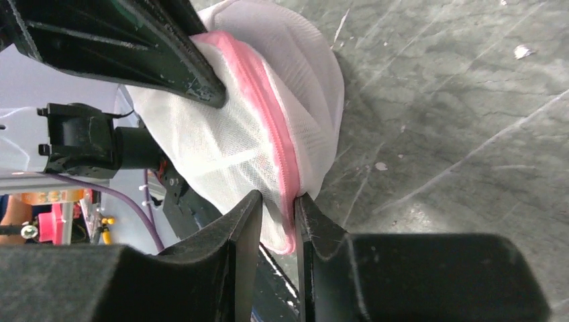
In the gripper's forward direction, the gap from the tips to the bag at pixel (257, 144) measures 0.01 metres.
